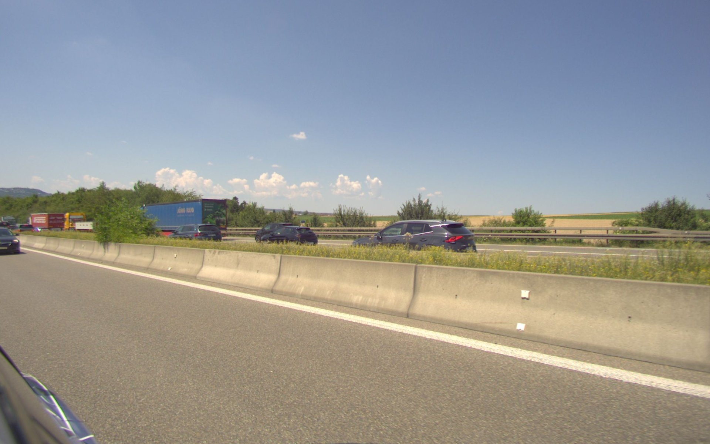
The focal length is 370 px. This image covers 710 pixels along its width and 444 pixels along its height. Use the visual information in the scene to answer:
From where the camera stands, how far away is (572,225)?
22.2 metres

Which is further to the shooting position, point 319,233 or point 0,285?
point 319,233

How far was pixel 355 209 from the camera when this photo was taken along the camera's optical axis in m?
37.0

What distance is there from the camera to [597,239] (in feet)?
69.6

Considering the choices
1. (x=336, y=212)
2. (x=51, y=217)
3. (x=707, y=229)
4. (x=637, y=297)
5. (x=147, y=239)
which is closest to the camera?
(x=637, y=297)

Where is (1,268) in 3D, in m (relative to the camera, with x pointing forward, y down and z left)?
(13.62, 1.72, 12.84)

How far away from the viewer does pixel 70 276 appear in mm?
11366

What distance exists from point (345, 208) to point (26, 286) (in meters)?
31.1

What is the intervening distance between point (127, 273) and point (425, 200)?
25.8 meters

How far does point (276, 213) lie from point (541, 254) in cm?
4371

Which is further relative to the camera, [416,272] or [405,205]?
[405,205]

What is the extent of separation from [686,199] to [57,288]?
2985 cm

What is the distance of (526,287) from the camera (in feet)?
15.8

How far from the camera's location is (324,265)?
287 inches

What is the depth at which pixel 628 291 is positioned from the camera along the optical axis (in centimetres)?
413

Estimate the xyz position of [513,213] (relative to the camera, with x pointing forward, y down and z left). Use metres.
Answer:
(27.93, -0.53, -12.43)

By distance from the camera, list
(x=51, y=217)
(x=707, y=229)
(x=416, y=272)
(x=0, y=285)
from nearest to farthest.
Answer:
(x=416, y=272) → (x=0, y=285) → (x=707, y=229) → (x=51, y=217)

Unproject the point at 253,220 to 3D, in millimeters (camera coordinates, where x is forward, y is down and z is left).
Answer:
(49439, -76, 12813)

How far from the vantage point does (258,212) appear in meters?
49.3

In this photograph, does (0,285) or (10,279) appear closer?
(0,285)

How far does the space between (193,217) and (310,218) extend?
12351mm

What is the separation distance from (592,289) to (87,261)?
1851cm

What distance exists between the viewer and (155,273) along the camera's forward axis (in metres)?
11.7
